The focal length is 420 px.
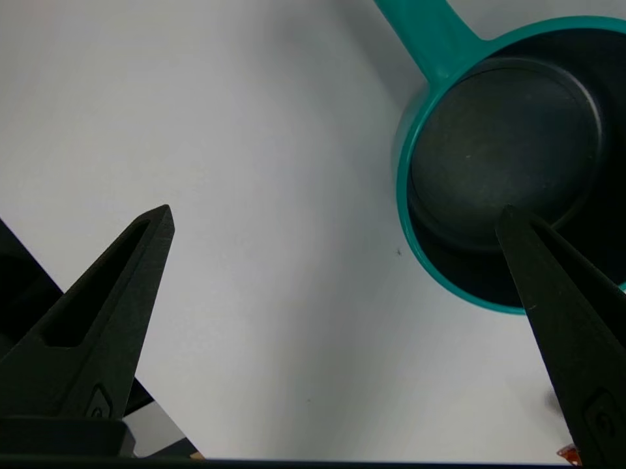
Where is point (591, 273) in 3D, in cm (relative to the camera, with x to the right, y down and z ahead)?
(6.0, 0.8, 9.2)

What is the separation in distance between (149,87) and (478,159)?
17.6 cm

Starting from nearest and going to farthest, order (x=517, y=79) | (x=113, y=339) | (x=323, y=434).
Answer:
1. (x=113, y=339)
2. (x=517, y=79)
3. (x=323, y=434)

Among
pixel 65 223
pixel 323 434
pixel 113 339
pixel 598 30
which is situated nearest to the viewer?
pixel 113 339

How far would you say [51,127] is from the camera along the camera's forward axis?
0.764 ft

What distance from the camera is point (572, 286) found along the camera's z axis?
87 mm

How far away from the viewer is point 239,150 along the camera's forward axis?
22.9 centimetres

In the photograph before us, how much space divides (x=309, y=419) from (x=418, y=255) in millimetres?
163

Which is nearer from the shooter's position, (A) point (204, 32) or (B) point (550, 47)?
(B) point (550, 47)

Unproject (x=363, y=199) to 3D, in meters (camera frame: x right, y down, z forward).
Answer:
(0.027, -0.019, 0.232)

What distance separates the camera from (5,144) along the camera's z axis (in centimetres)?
23.8

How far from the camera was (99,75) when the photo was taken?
0.22 metres

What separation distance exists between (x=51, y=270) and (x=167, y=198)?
0.10 meters

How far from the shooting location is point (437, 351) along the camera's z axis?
0.26 metres

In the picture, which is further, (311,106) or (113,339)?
(311,106)

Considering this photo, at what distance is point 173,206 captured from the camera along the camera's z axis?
0.24 m

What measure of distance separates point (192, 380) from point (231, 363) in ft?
0.10

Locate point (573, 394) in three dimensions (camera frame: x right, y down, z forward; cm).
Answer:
(5.1, 3.2, 8.4)

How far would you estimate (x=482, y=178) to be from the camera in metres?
0.22

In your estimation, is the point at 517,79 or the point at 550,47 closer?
the point at 550,47

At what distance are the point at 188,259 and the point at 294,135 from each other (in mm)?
97

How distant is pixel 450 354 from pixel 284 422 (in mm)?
118

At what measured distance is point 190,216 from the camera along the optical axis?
243 millimetres
